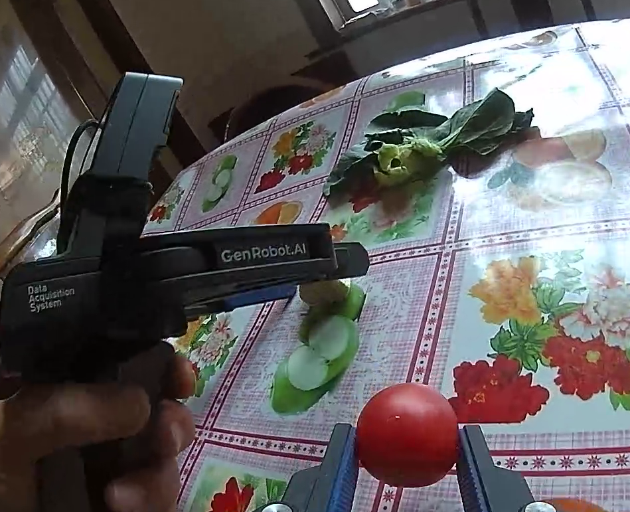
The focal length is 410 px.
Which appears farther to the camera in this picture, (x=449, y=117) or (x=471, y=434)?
(x=449, y=117)

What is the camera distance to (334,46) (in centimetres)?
151.9

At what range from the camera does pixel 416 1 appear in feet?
4.36

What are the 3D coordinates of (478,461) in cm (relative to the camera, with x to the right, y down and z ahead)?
(3.7, 4.8, 8.1)

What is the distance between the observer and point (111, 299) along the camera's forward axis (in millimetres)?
118

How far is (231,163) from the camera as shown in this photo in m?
0.52

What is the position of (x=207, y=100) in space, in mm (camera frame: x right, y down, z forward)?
(-546, -760, 1847)

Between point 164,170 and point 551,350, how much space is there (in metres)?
1.81

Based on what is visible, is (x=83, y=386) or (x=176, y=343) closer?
(x=83, y=386)

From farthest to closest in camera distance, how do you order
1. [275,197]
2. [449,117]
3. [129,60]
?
[129,60] > [275,197] > [449,117]

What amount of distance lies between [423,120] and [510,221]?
0.15m

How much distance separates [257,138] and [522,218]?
0.39m

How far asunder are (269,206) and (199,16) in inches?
64.59

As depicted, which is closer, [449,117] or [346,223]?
[346,223]

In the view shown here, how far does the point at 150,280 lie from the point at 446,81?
1.145 feet

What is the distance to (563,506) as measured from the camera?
89 millimetres

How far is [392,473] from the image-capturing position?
0.10m

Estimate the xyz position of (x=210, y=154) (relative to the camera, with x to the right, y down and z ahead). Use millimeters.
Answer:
(-159, -153, 586)

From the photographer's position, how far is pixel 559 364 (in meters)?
0.13

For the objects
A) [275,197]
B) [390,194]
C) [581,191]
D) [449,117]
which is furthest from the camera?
[275,197]

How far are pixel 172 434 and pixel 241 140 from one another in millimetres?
454

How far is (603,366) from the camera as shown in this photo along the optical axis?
116 mm

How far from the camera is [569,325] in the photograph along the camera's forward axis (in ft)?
0.45
